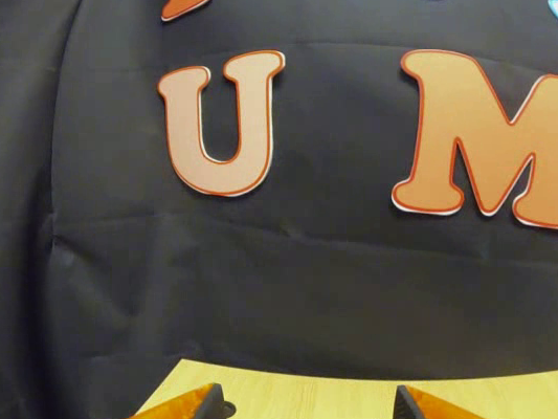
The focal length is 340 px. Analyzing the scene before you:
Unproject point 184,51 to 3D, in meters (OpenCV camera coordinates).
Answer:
(-0.206, -0.385, 0.626)

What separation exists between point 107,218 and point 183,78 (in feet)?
1.25

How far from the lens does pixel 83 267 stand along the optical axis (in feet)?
2.33

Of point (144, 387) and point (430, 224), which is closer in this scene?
point (430, 224)

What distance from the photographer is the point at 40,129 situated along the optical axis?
625 mm

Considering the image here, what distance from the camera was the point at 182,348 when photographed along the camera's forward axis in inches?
27.91

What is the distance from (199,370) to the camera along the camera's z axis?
2.181ft

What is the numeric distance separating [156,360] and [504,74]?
0.99 m

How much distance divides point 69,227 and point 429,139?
789 mm

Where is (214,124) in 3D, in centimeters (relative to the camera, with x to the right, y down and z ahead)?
(-12.8, -19.0, 62.9)

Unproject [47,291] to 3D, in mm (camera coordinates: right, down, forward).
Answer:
(-580, 205, 663)

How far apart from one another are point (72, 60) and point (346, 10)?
641 millimetres

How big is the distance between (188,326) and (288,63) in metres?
0.65

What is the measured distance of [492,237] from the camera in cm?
46.2

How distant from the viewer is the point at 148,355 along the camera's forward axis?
711 millimetres

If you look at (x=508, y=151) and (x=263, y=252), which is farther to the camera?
(x=263, y=252)

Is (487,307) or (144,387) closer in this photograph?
(487,307)

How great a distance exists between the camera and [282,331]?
2.049 feet

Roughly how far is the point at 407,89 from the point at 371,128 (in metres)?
0.10

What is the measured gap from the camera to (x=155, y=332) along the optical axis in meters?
0.71

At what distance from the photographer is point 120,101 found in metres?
0.66
